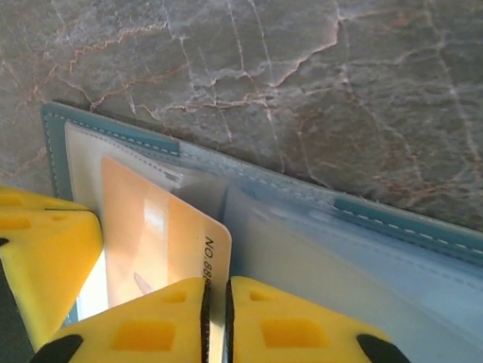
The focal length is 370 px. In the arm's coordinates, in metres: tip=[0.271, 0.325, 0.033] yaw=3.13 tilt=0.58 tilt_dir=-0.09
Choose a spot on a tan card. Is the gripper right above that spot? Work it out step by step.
Tan card: pixel (152, 224)
Spot straight below the gripper: (218, 293)
Offset right in the picture ≈ -0.025 m
Offset up in the picture ≈ 0.009 m
Picture right, in the arm's axes = (cos(yaw), sin(yaw)) = (cos(3.13), sin(3.13)) = (-1.000, 0.012)
Picture up, in the arm's axes = (-sin(yaw), cos(yaw)) = (-0.012, -1.000)
Move = offset right × picture right + offset up × picture up = -0.025 × (-1.000, 0.012) + 0.009 × (-0.012, -1.000) = (0.025, -0.009) m
Goal = tip + move = (0.271, 0.325) + (0.025, -0.009) = (0.296, 0.316) m
Distance to move = √(0.025² + (-0.009)²) = 0.027 m
Lined up (within 0.02 m)? 0.027 ≥ 0.02, so no
